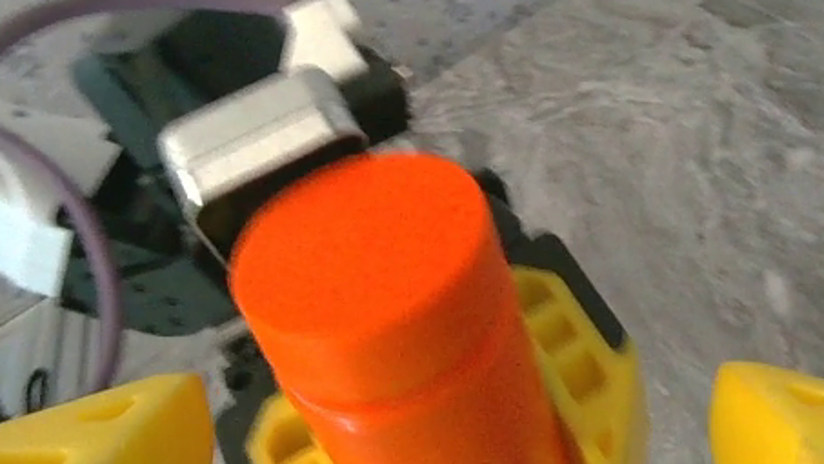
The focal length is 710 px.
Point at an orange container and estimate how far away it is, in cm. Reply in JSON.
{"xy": [373, 286], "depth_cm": 11.9}
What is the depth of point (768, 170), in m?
0.488
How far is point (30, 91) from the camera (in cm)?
68.7
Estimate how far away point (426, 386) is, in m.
0.122
